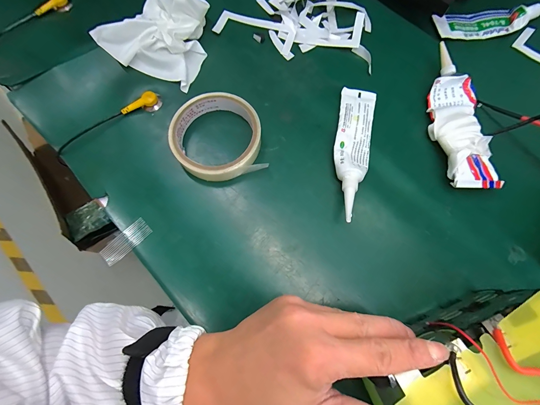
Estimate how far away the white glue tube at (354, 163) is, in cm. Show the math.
Opposite edges: (362, 90), (347, 223)
True size ~ 13.7 cm
Apparent size = sqrt((362 - 347)**2 + (223 - 90)**2) = 134 px
Focal length ~ 270 px
Depth = focal length * true size / apparent size = 270 * 13.7 / 134 = 27.6 cm
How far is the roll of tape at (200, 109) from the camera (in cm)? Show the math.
Opposite edges: (167, 135), (260, 135)
True size ~ 9.7 cm
Apparent size = 260 - 167 = 93 px
Depth = focal length * true size / apparent size = 270 * 9.7 / 93 = 28.2 cm
